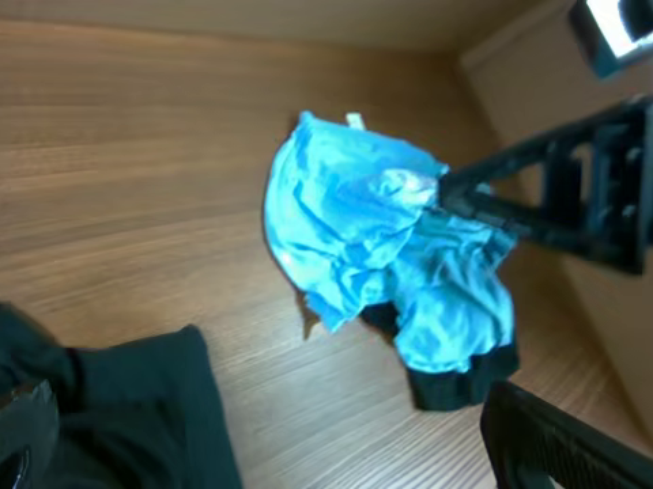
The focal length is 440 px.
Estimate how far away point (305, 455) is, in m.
0.412
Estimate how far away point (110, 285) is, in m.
0.377
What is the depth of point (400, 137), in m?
0.668
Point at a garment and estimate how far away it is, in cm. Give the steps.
Pixel: (370, 249)
Endpoints: (269, 185), (512, 309)
Span in pixels = √((512 - 269)² + (309 - 185)²) = 273 px
Physical span ≈ 32.2 cm
Distance = focal length × physical span / span in pixels = 440 × 32.2 / 273 = 51.9 cm
